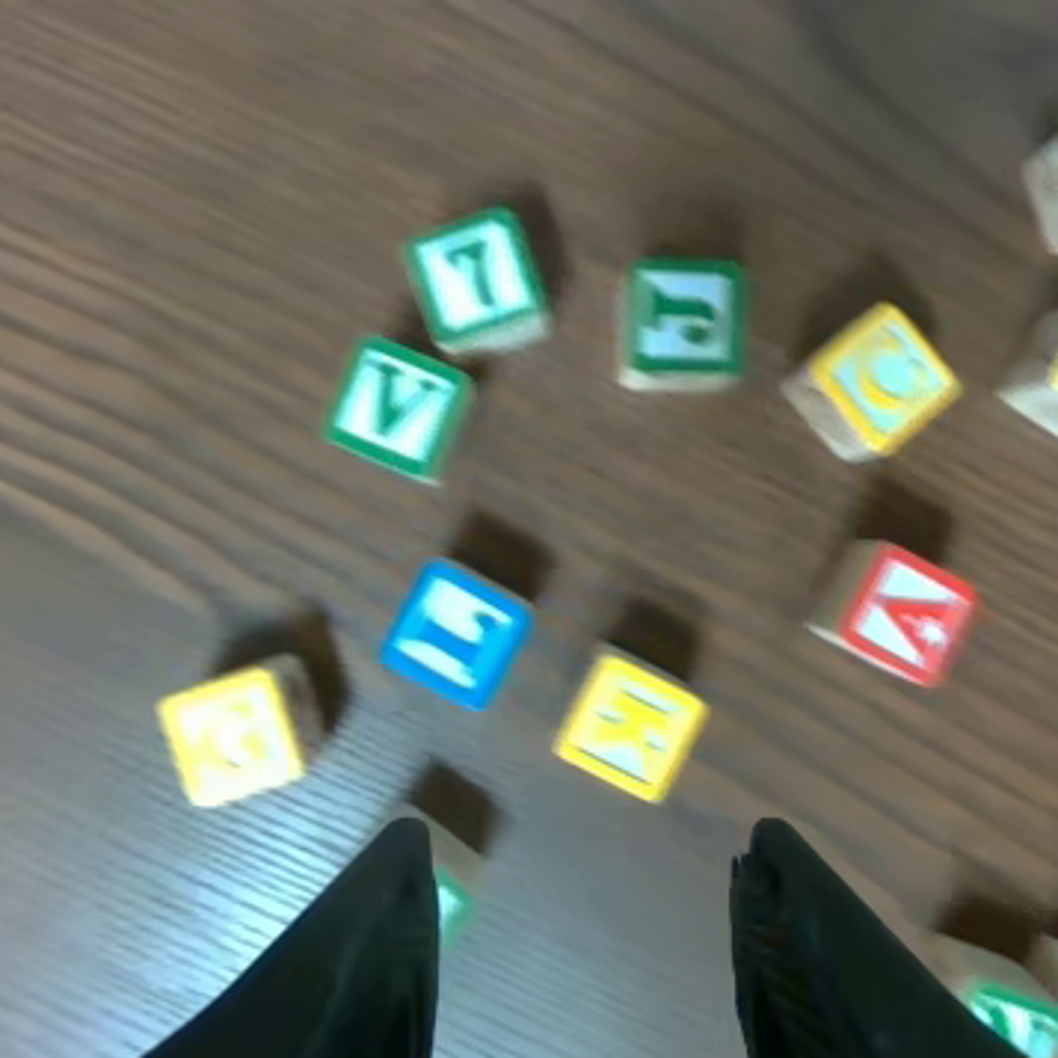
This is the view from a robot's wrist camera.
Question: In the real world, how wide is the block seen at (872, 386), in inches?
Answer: 1.4 in

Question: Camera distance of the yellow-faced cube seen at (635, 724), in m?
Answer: 0.254 m

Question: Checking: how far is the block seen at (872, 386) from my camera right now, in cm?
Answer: 25.6 cm

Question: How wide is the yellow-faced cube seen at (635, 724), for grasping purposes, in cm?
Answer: 3.2 cm

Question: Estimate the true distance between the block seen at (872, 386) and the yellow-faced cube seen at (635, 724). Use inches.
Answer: 4.3 in

